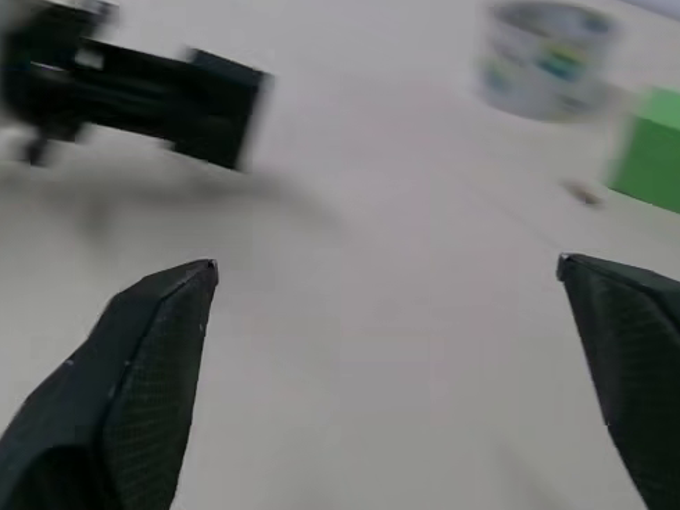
Looking at point (x=562, y=46) and point (x=669, y=324), what sits nearer the lens is point (x=669, y=324).
The distance between the lens and point (x=67, y=100) is 25.2 centimetres.
The estimated depth of point (x=138, y=79) from the camera is 25.7 centimetres.
